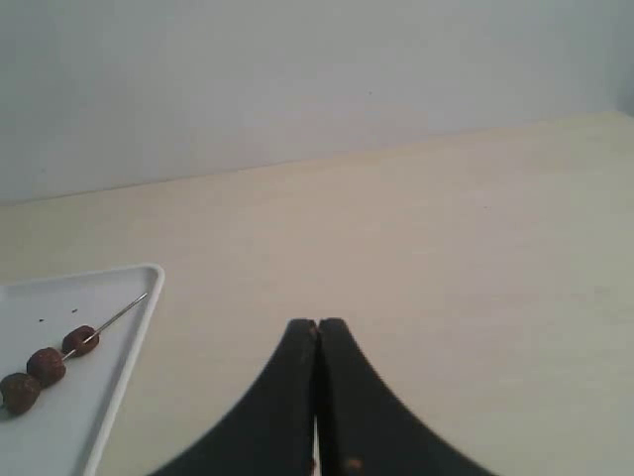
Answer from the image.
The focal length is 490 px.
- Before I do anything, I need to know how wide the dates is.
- roughly 2.9 centimeters
